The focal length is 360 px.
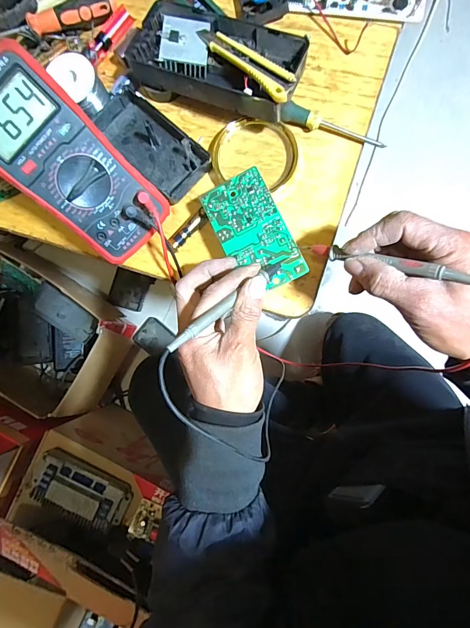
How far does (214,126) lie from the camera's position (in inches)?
15.48

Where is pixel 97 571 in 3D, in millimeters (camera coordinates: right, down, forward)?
(-225, 422, 586)

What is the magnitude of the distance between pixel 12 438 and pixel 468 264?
0.759 meters

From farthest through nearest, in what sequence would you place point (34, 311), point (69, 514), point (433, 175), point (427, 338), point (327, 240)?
1. point (433, 175)
2. point (34, 311)
3. point (69, 514)
4. point (327, 240)
5. point (427, 338)

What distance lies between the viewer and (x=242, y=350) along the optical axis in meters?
0.286

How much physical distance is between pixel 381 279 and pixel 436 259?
0.040m

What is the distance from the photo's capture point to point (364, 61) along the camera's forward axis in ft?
1.247

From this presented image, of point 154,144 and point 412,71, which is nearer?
point 154,144

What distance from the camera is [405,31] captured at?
88.6 centimetres

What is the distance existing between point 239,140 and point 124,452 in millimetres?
590

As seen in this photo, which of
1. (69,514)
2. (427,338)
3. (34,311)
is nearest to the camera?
(427,338)

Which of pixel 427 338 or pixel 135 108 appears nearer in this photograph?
pixel 427 338

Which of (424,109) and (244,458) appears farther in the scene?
(424,109)

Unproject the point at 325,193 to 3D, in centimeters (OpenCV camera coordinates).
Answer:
(9.5, -12.6, 37.3)

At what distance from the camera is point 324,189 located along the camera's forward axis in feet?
1.225

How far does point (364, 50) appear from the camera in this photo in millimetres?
380

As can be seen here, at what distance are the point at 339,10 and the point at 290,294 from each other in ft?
1.010

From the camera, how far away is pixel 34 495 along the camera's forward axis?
0.617 meters

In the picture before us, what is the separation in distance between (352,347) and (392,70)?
0.742 m

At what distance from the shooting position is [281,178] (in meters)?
0.380

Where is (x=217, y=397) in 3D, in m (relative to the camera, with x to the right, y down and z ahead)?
(-0.014, 0.067, 0.288)

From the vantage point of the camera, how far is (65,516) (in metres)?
0.623

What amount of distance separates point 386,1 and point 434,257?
0.306 meters
